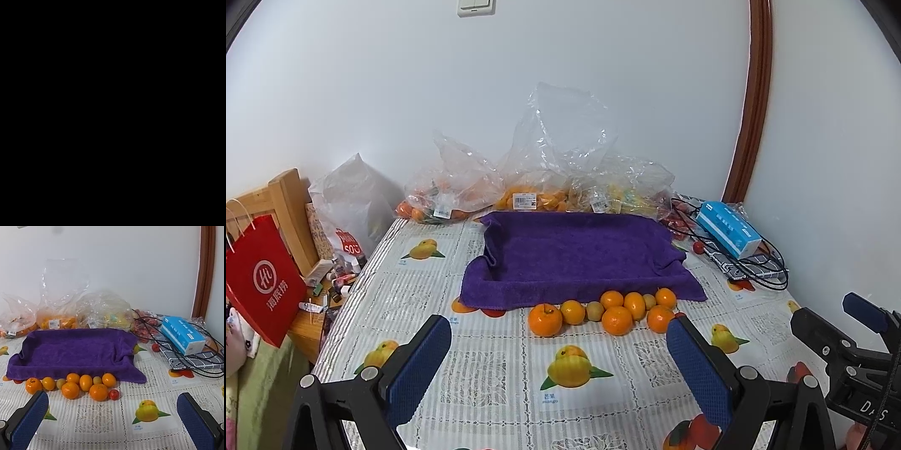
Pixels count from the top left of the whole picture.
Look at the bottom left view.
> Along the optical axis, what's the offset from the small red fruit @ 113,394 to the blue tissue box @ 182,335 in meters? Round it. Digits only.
0.12
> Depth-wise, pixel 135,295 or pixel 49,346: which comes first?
pixel 49,346
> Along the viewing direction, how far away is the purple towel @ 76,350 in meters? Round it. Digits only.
0.49
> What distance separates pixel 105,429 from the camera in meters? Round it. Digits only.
0.27
